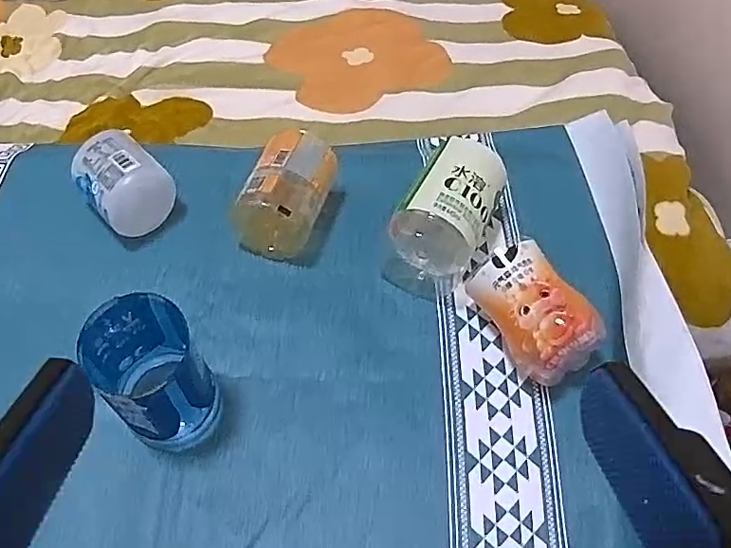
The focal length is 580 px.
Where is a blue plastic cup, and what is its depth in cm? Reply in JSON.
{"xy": [137, 353], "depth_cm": 32.5}
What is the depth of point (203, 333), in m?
0.385
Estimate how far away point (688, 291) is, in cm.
54.8
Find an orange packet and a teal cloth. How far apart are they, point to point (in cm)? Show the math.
Orange packet: at (548, 323), depth ≈ 32.2 cm
Teal cloth: at (369, 507), depth ≈ 30.3 cm
Gap across the image ≈ 14.9 cm
Depth gap = 32.2 - 30.3 = 1.9 cm
Straight-line distance = sqrt(gap across the image^2 + depth gap^2) = sqrt(14.9^2 + 1.9^2) = 15.0 cm
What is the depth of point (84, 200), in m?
0.470
